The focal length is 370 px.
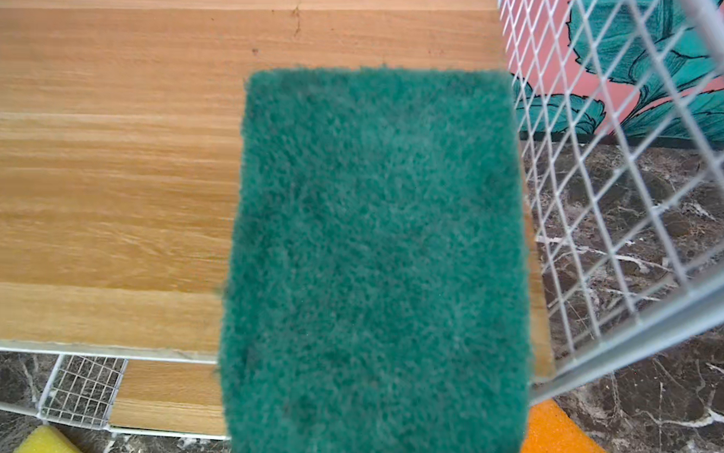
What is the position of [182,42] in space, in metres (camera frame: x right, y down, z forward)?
(-0.088, -0.083, 0.195)

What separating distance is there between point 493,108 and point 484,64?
0.314 feet

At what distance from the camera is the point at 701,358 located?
0.342 m

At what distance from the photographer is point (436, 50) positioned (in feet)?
0.590

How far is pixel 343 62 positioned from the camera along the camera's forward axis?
17.9cm

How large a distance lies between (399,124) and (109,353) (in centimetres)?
11.2

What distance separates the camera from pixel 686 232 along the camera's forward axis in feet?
1.378

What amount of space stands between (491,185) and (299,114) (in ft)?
0.157

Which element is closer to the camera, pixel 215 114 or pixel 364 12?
pixel 215 114

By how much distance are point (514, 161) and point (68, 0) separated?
0.851 feet

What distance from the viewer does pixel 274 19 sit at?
0.660 feet

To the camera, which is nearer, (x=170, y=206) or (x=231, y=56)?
(x=170, y=206)

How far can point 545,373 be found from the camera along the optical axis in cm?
9.8

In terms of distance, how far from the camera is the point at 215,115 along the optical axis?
164mm

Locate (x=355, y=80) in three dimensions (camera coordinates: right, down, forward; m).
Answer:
(-0.001, -0.033, 0.094)

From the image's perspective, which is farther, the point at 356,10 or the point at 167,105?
the point at 356,10

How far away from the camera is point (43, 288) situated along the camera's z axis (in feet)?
0.404

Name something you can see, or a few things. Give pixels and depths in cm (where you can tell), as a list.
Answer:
- wire side panel [646,161]
- held sponge [375,251]: 8.0 cm
